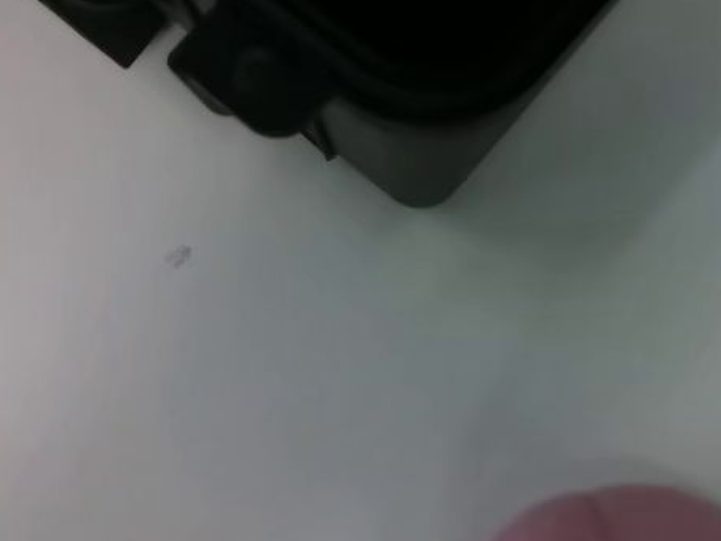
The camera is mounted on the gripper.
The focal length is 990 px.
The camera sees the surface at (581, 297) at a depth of 21.7 centimetres.
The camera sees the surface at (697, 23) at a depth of 21.8 centimetres.
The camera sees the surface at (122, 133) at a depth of 22.1 centimetres.
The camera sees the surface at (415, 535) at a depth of 21.5 centimetres.
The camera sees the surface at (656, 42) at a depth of 21.8 centimetres.
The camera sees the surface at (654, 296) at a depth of 21.7 centimetres.
